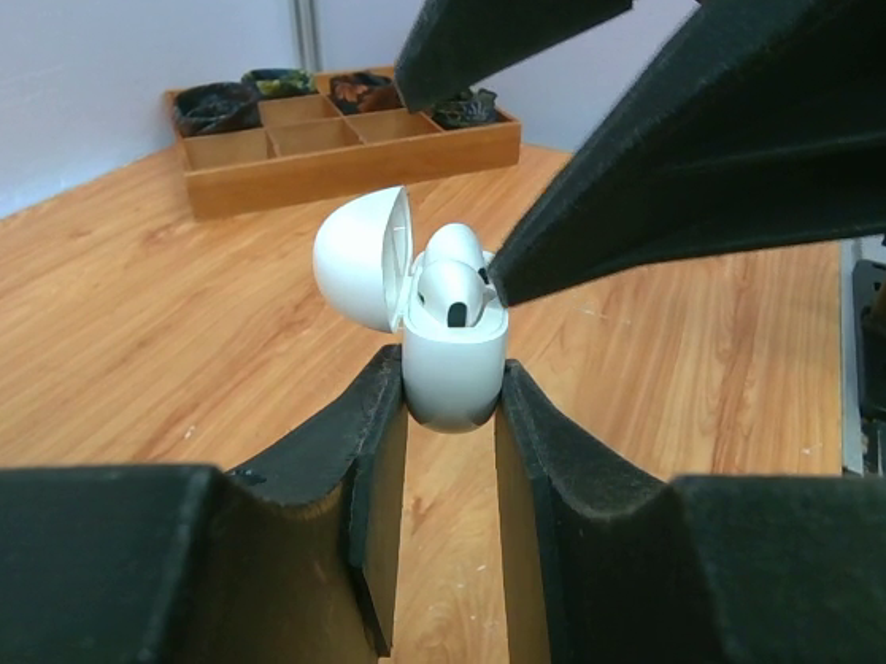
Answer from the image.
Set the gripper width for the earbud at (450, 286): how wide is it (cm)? 1.2
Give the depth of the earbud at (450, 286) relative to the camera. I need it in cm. 11.8
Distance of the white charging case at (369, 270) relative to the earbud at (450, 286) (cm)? 1.6
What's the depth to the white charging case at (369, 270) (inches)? 4.4
